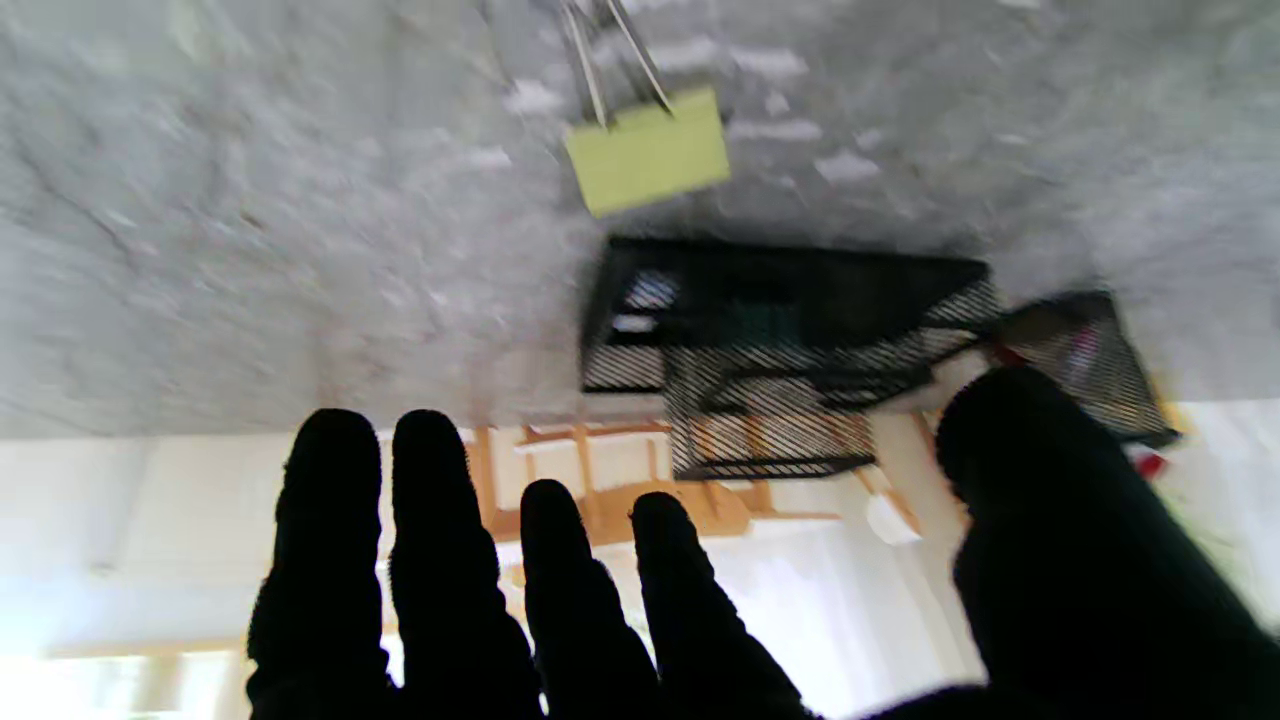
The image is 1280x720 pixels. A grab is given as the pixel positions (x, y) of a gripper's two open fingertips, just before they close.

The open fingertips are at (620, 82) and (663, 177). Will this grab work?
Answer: Yes

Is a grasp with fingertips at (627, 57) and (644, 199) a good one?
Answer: Yes

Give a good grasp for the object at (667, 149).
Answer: [[535, 157], [763, 94]]

